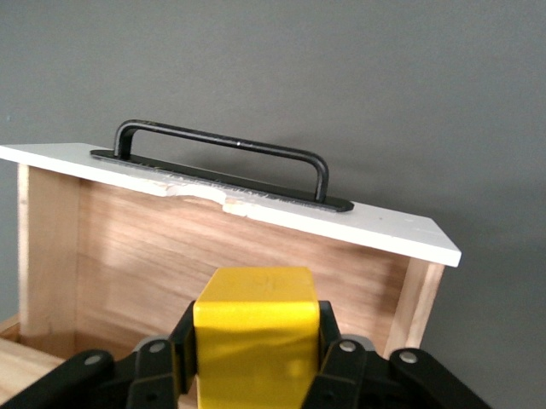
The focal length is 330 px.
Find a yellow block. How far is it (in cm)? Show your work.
Location: (257, 315)
Edge pixels: (196, 337), (317, 337)
Size in pixels = 317 - 196 = 121 px
Actual size ≈ 4.7 cm
Distance from the camera = focal length × actual size / size in pixels = 330 × 4.7 / 121 = 12.8 cm
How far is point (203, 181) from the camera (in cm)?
23.1
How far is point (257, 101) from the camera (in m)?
0.36
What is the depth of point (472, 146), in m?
0.33
